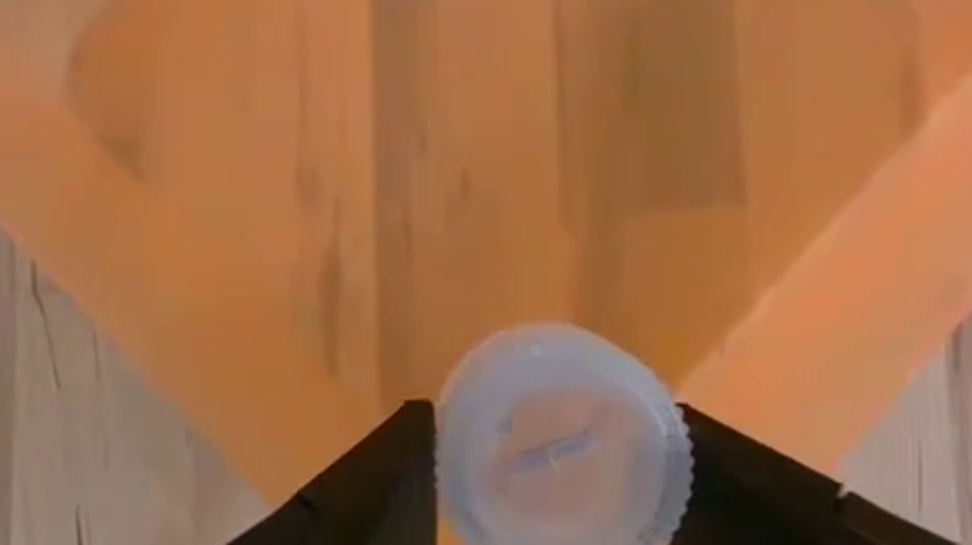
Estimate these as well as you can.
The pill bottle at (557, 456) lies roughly 16 mm from the fingertips.
